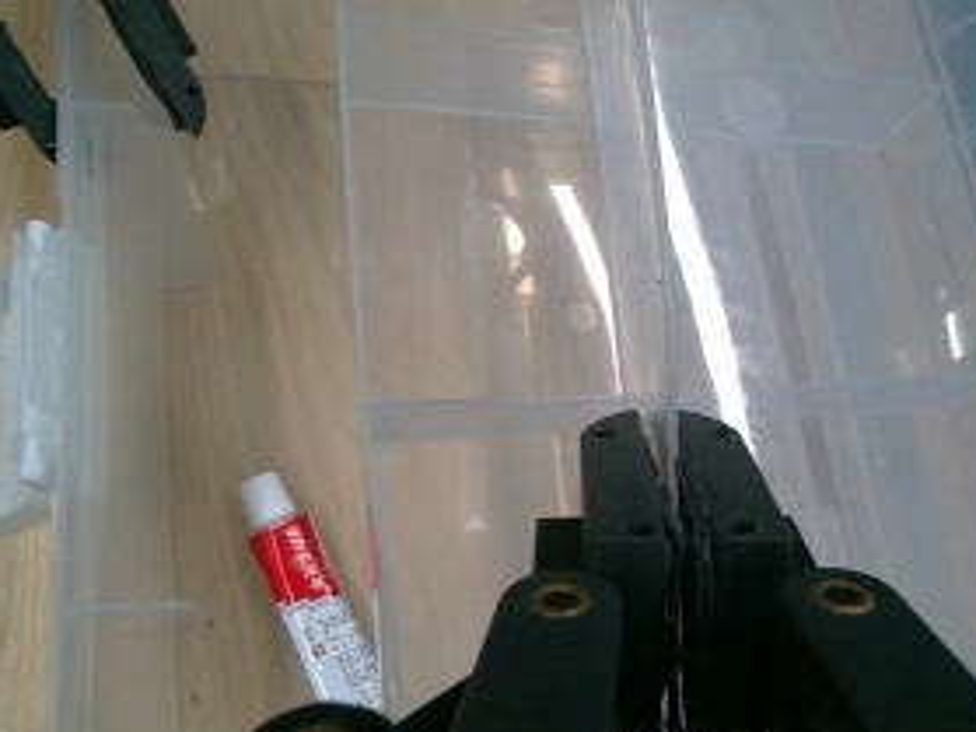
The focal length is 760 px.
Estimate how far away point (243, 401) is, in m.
0.274
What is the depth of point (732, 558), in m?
0.078
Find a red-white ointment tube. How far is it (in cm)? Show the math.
Location: (330, 642)
Opposite edges: (281, 608), (335, 584)
Apparent span = √((335 - 281)² + (608 - 584)²) = 59 px
Physical span ≈ 1.8 cm
Depth = focal length · physical span / apparent span = 760 · 1.8 / 59 = 23.2 cm
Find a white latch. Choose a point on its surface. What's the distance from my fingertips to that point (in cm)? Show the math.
Where the fingertips would meet: pixel (649, 465), depth ≈ 11.2 cm
White latch: pixel (22, 299), depth ≈ 16.9 cm
Ahead = object depth - fingertip depth = 16.9 - 11.2 = 5.7 cm
Right of the fingertips ≈ -13.6 cm
Down from the fingertips ≈ -3.4 cm
Total distance = √(ahead² + right² + down²) = √(5.7² + (-13.6)² + (-3.4)²) = 15.1 cm
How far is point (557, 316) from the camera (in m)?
0.318
